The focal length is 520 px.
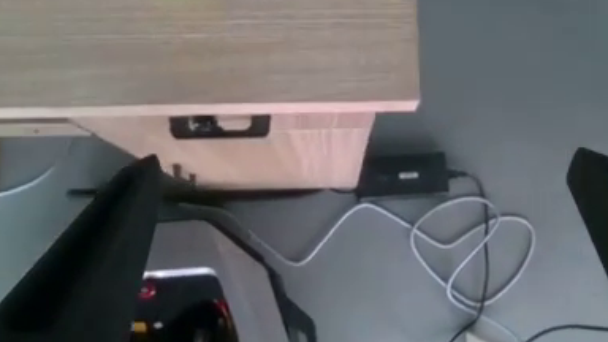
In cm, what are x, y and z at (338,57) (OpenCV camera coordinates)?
(3.2, -10.4, 47.5)

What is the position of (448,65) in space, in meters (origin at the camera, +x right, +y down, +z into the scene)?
(0.351, -0.255, 1.239)

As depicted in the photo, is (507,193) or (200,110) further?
(507,193)

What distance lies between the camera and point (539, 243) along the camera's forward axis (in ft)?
3.776

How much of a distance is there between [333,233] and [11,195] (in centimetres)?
74.2

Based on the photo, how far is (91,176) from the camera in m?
1.185

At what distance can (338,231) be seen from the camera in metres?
1.181

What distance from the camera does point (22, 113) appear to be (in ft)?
1.569

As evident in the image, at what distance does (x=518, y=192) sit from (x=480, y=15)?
0.448m

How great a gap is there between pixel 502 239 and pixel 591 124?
14.01 inches

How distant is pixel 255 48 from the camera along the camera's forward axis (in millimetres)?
476

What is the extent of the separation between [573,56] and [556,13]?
11.7 cm

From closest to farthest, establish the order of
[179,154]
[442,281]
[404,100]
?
[404,100], [179,154], [442,281]

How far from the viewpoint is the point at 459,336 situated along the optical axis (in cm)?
112.7

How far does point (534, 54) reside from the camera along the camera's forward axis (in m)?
1.236

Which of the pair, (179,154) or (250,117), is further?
(179,154)

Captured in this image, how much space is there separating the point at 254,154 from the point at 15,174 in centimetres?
74.0

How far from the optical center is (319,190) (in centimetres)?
119.8

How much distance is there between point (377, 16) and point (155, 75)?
0.692ft

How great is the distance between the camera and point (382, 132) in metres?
1.213

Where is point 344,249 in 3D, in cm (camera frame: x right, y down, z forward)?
(9.4, 18.0, 117.2)

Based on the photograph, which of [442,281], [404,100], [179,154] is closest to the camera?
[404,100]

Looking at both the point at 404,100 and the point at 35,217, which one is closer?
the point at 404,100
